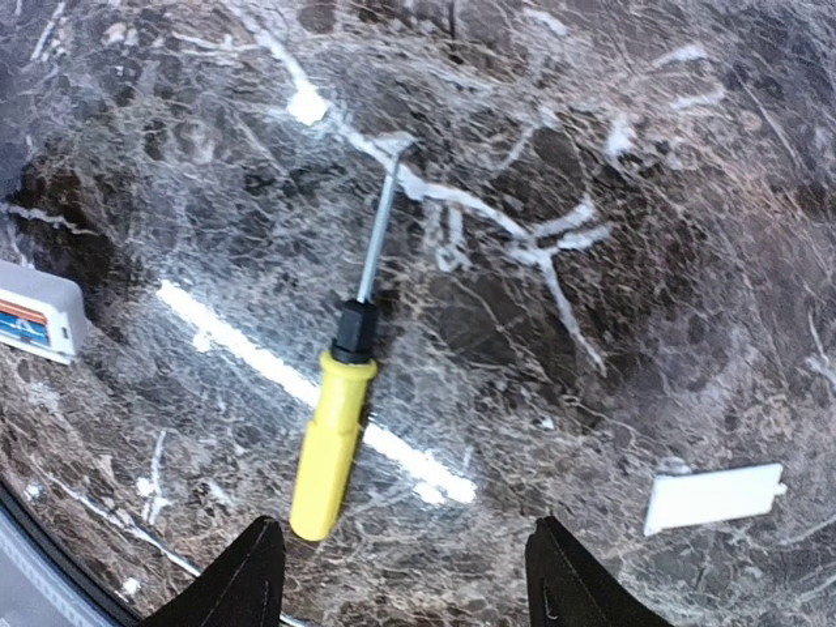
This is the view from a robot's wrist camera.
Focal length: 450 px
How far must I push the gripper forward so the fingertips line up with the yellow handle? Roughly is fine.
Still 0.05 m.
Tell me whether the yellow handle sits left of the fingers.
yep
